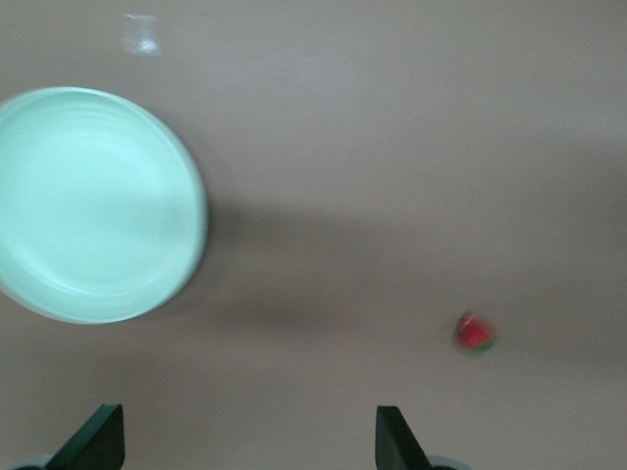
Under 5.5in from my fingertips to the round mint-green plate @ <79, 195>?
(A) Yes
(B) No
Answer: B
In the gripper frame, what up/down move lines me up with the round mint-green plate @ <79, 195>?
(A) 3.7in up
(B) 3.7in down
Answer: A
